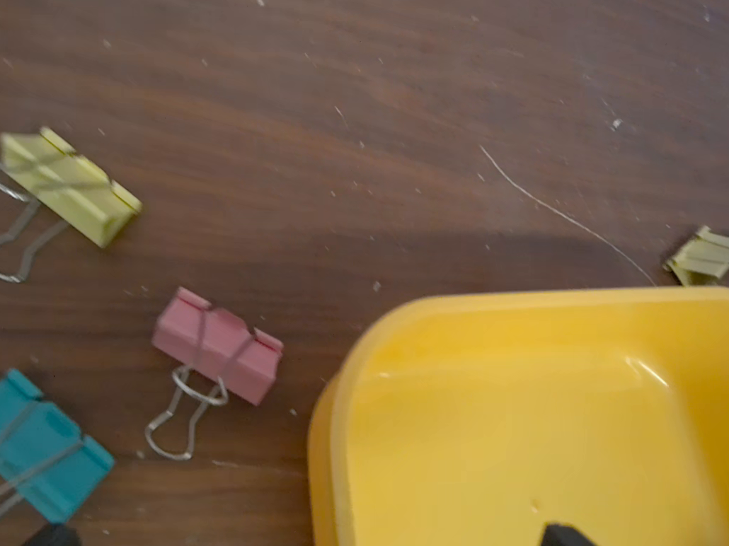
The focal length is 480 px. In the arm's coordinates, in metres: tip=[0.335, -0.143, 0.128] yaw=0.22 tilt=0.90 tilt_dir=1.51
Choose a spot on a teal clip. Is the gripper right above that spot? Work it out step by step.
Teal clip: pixel (26, 441)
Going straight down, the gripper lands at: (214, 497)
Error right in the picture ~ -0.070 m
Error up in the picture ~ 0.019 m
Picture right, in the arm's axes = (cos(yaw), sin(yaw)) = (cos(0.22), sin(0.22)) = (0.976, 0.218)
Picture up, in the arm's axes = (-sin(yaw), cos(yaw)) = (-0.218, 0.976)
Move = error right * picture right + error up * picture up = -0.070 * (0.976, 0.218) + 0.019 * (-0.218, 0.976) = (-0.072, 0.003) m
Goal = tip + move = (0.335, -0.143) + (-0.072, 0.003) = (0.263, -0.140) m
Distance to move = sqrt((-0.072)**2 + 0.003**2) = 0.072 m
Lined up (within 0.02 m)? 0.072 >= 0.02, so no
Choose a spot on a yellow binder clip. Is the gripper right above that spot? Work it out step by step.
Yellow binder clip: pixel (64, 182)
Going straight down, the gripper lands at: (214, 497)
Error right in the picture ~ -0.074 m
Error up in the picture ~ 0.115 m
Picture right, in the arm's axes = (cos(yaw), sin(yaw)) = (cos(0.22), sin(0.22)) = (0.976, 0.218)
Picture up, in the arm's axes = (-sin(yaw), cos(yaw)) = (-0.218, 0.976)
Move = error right * picture right + error up * picture up = -0.074 * (0.976, 0.218) + 0.115 * (-0.218, 0.976) = (-0.097, 0.096) m
Goal = tip + move = (0.335, -0.143) + (-0.097, 0.096) = (0.238, -0.047) m
Distance to move = sqrt((-0.097)**2 + 0.096**2) = 0.136 m
Lined up (within 0.02 m)? 0.136 >= 0.02, so no
